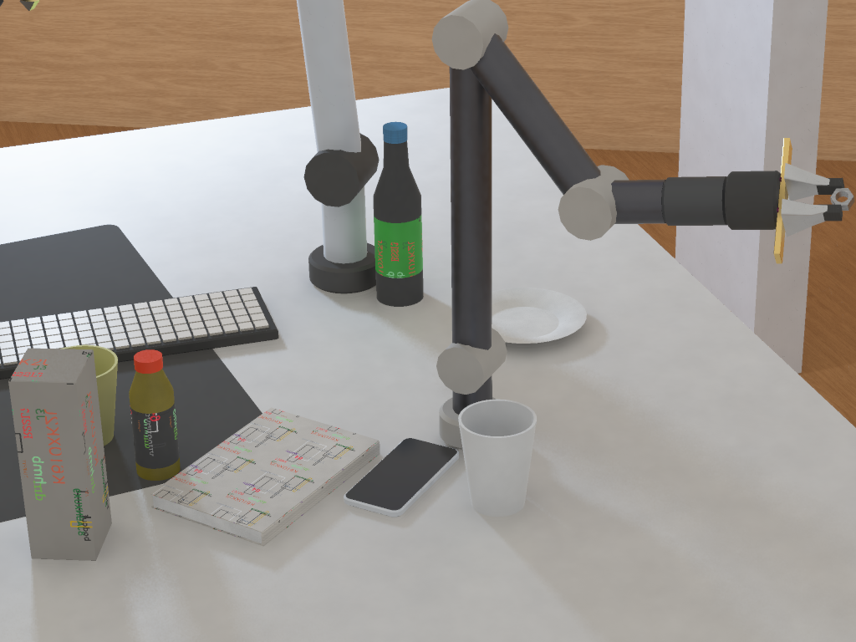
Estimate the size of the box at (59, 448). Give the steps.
Actual size ≈ 21.6 cm
Endpoints: (49, 349), (71, 559)
Apparent size = √((71 − 49)² + (559 − 349)²) = 211 px
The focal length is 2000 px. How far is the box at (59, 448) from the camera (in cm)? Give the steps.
Distance = focal length × actual size ÷ apparent size = 2000 × 21.6 ÷ 211 = 204.7 cm
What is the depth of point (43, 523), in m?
2.002
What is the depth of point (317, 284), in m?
2.566
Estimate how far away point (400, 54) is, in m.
5.310
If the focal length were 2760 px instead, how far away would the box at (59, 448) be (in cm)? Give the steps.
Distance = focal length × actual size ÷ apparent size = 2760 × 21.6 ÷ 211 = 282.5 cm
